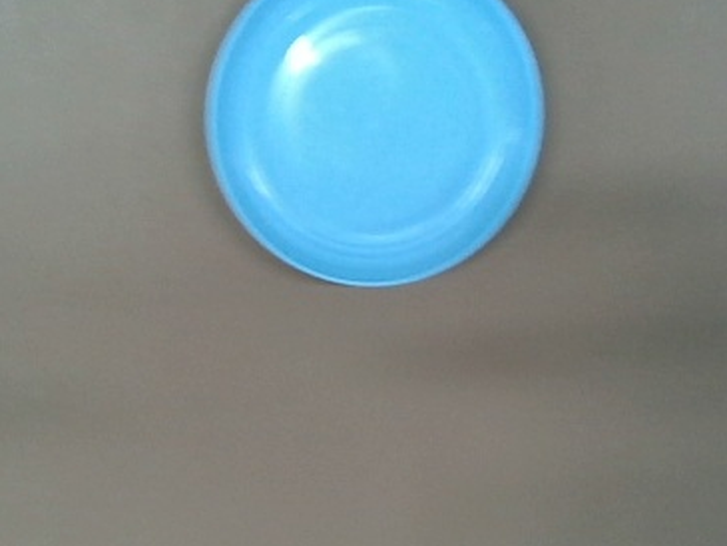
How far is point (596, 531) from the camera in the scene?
22.25 inches

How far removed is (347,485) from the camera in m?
0.558

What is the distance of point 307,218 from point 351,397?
0.432 ft

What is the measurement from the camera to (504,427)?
0.545 metres

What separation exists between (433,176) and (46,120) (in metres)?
0.251

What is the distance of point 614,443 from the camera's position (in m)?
0.547

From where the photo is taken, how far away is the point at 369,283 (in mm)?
498

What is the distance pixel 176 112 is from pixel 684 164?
0.322 m

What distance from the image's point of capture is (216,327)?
1.734 ft

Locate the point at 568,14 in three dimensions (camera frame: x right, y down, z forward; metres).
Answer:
(0.121, -0.153, 0.480)

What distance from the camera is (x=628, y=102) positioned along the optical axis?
0.492 m

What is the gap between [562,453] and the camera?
21.66 inches

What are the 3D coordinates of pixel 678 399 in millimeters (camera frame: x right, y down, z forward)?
(217, 88, 539)

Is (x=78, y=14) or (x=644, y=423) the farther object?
(x=644, y=423)

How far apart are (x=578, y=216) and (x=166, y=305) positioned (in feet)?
0.920

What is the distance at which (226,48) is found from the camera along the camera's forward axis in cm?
46.5

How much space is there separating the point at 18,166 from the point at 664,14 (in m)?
0.414

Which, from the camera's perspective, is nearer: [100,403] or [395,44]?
[395,44]

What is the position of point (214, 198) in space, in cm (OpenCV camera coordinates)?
(-9.8, -4.8, 50.7)

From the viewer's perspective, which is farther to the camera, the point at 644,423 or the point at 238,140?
the point at 644,423
